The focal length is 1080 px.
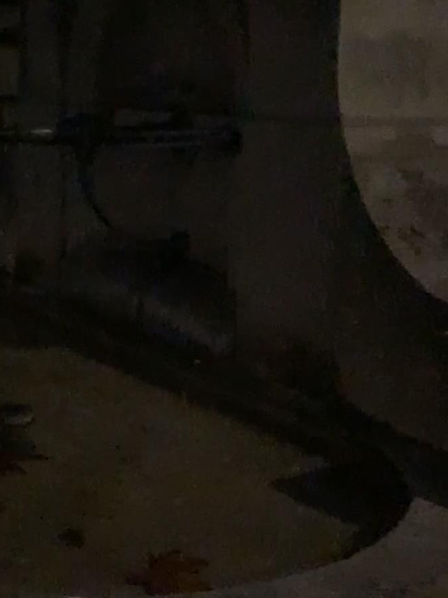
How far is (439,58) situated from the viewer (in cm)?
223

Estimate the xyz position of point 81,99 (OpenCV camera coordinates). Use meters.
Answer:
(-0.41, -0.56, 3.08)

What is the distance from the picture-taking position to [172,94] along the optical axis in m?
2.76

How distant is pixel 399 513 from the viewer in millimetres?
1984

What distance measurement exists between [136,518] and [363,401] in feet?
3.76

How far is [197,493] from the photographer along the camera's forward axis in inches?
107

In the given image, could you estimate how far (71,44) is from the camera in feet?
10.1

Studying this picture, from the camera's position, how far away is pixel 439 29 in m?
2.22

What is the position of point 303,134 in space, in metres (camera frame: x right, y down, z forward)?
(0.15, -0.32, 2.17)

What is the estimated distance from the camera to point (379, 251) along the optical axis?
2.03 m

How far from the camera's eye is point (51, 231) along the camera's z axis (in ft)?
10.9

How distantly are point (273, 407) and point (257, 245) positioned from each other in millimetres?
350

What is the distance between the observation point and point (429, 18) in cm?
220

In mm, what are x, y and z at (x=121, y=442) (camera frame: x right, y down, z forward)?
(-295, 414, 3083)
